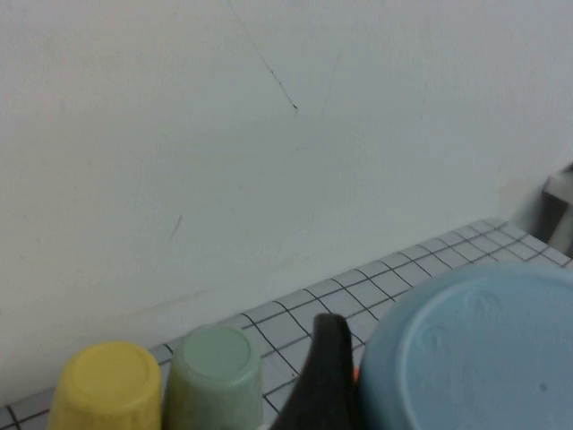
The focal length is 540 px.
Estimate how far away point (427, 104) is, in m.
0.665
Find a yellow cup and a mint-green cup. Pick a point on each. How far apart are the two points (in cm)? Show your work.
Yellow cup: pixel (108, 390), depth ≈ 33.6 cm
Mint-green cup: pixel (213, 391), depth ≈ 35.1 cm
Gap in the image plane ≈ 6.2 cm
Depth gap = 35.1 - 33.6 = 1.5 cm
Straight-line distance = √(gap in the image plane² + depth gap²) = √(6.2² + 1.5²) = 6.4 cm
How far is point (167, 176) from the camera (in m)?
0.476
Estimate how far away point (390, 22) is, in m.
0.555
